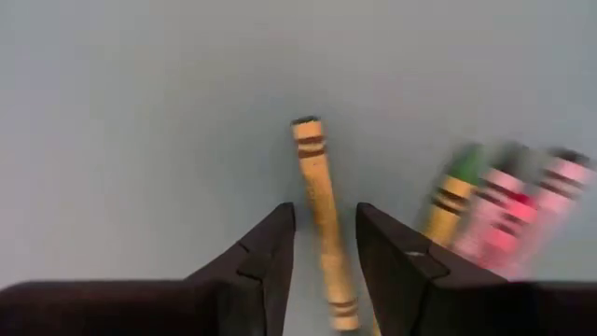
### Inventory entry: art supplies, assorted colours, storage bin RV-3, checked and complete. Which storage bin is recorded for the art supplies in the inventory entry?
Storage bin RV-3

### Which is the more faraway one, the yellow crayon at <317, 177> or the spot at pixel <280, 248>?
the yellow crayon at <317, 177>

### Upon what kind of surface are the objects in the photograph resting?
A plain grey surface

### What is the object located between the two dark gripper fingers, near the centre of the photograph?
It is a yellow-orange crayon with dark bands near its end.

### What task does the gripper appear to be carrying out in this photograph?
The gripper appears to be positioned to pick up a crayon.

